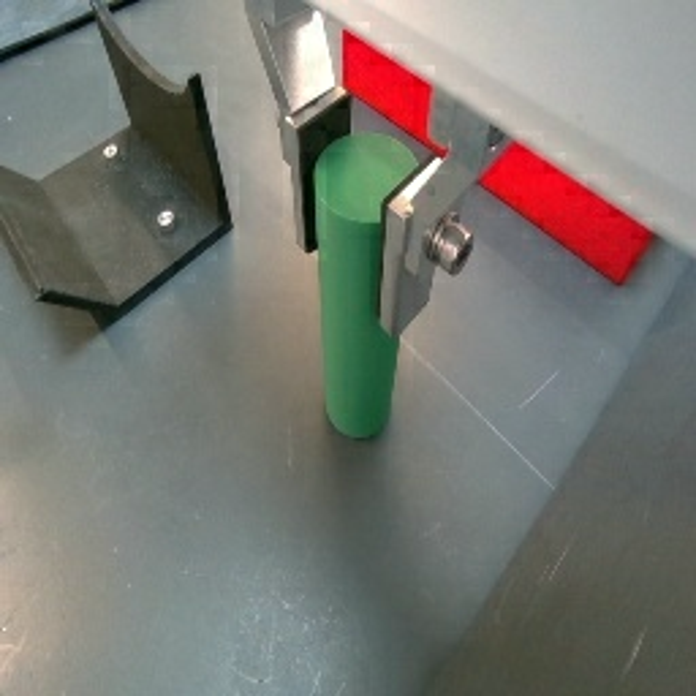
Prompt: Depth reading at pixel (392, 39) (cm)? Roughly is fine. Digits only.
Response: 8

Prompt: Identify whichever of pixel (547, 110) and pixel (493, 561) lies farther from the camera.
Response: pixel (493, 561)

Prompt: So how far is pixel (72, 28) from pixel (547, 110) (cm)? Roughly is fine. Digits only.
Response: 49

Prompt: What's the depth of pixel (96, 256) in this frame (cm)? Roughly is fine. Digits only.
Response: 25

